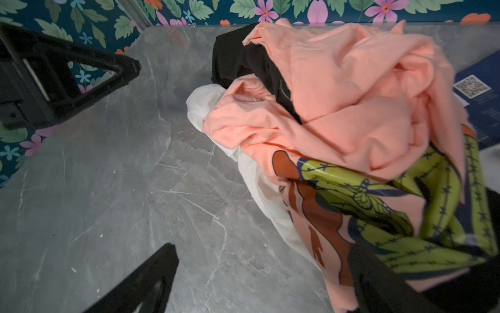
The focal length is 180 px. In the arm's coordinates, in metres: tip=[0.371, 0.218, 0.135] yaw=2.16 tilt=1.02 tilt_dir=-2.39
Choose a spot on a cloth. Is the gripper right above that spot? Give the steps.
Cloth: pixel (375, 176)
Where the gripper would land: (287, 256)
Offset right in the image: about 0.077 m
Offset up in the image: about 0.043 m
Image right, in the arm's axes = (cos(yaw), sin(yaw)) = (cos(2.16), sin(2.16)) = (-0.556, 0.831)
Image up, in the arm's axes = (-sin(yaw), cos(yaw)) = (-0.831, -0.556)
Move = offset right * image right + offset up * image up = 0.077 * (-0.556, 0.831) + 0.043 * (-0.831, -0.556) = (-0.079, 0.040) m
New position = tip + move = (0.371, 0.218) + (-0.079, 0.040) = (0.292, 0.258) m
Distance to move = sqrt((-0.079)^2 + 0.040^2) = 0.089 m
Lined up (within 0.02 m)? 0.089 >= 0.02, so no
